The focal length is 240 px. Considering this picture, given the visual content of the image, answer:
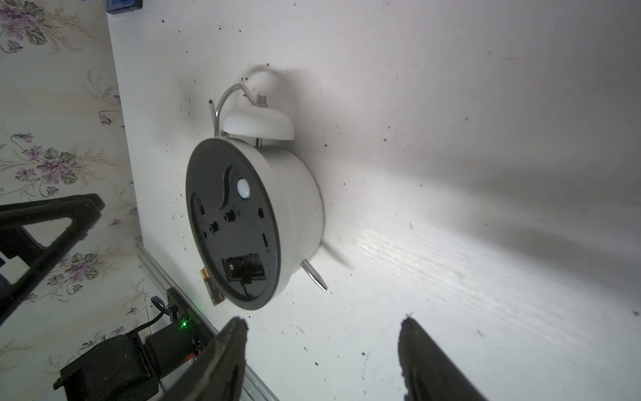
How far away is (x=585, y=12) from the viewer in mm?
85

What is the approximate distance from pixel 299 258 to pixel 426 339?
0.100 metres

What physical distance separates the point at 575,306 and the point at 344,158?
0.419 ft

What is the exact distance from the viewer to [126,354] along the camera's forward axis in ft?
1.088

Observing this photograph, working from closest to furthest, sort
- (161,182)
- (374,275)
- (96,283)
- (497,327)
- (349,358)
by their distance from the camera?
(497,327) → (374,275) → (349,358) → (161,182) → (96,283)

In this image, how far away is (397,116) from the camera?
0.437 ft

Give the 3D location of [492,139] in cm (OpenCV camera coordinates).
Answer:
(7.8, -2.6, 10.9)

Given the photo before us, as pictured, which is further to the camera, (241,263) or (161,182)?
(161,182)

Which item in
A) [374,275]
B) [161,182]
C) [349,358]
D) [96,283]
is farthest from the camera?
[96,283]

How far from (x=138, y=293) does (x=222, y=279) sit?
0.609 metres

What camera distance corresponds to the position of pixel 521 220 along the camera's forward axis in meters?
0.109

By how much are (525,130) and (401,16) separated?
0.256ft

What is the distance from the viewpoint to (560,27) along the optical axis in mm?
89

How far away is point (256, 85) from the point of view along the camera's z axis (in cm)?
20.1

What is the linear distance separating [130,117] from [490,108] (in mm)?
545

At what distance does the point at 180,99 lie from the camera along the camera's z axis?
0.964 ft

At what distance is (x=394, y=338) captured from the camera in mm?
165

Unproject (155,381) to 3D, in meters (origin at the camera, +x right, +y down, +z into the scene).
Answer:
(-0.235, 0.240, 0.342)

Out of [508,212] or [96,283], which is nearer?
[508,212]

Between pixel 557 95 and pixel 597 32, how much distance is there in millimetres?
20

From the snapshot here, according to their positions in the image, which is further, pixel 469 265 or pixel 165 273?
pixel 165 273

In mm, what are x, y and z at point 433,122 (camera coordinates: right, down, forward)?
(58, -37, 123)

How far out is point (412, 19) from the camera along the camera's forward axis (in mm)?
119
